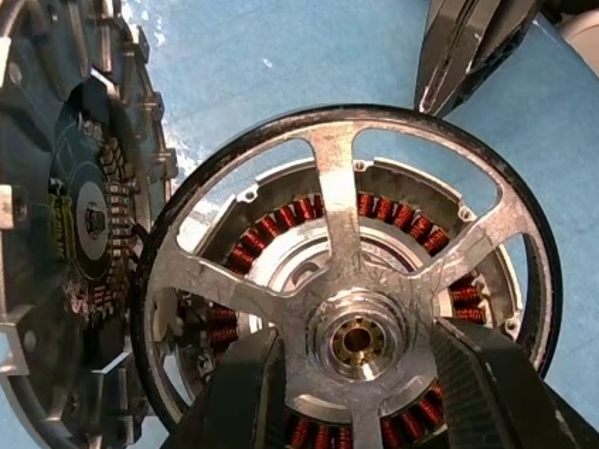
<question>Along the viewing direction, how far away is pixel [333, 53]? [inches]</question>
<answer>around 8.8 inches</answer>
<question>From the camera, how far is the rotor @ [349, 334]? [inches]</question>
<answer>around 3.9 inches</answer>
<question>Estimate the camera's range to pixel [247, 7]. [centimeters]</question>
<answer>around 23.3 centimeters</answer>
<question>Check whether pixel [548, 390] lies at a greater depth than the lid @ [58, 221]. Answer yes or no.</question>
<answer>no</answer>
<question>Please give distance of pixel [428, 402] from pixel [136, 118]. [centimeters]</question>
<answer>around 8.8 centimeters</answer>
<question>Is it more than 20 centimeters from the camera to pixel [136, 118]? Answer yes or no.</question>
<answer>no</answer>
